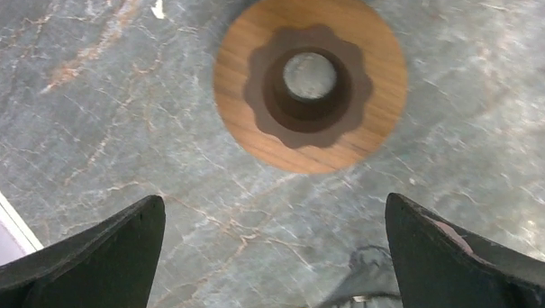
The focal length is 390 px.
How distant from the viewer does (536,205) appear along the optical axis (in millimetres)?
242

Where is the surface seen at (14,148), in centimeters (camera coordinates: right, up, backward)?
(-18.3, 0.4, -27.8)

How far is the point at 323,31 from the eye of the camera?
18.7 cm

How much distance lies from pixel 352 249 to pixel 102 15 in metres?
0.221

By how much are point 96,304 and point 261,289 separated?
227 mm

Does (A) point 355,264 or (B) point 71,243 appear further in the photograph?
(A) point 355,264

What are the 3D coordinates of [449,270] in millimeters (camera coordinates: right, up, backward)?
(42, -28, -92)

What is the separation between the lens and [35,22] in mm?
234

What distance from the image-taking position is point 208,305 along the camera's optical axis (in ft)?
1.060

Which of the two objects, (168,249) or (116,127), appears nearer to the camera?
(116,127)

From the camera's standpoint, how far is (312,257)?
28.5 cm

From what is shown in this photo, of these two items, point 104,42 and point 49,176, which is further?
point 49,176

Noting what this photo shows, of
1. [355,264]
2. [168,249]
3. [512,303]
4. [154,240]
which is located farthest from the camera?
[168,249]

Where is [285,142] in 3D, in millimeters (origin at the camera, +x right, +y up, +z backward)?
(7, 6, -216)

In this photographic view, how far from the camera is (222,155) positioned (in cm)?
25.7

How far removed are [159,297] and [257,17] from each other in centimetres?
24.7

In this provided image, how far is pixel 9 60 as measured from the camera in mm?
247

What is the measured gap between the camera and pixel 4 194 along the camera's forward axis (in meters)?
0.298

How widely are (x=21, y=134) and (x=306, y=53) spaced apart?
20.5 centimetres

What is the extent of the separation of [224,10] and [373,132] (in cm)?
10.6

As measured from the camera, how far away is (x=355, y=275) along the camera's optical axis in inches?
10.74

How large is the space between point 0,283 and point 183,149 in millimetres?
191

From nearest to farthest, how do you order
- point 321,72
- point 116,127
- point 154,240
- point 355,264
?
point 154,240 → point 321,72 → point 116,127 → point 355,264
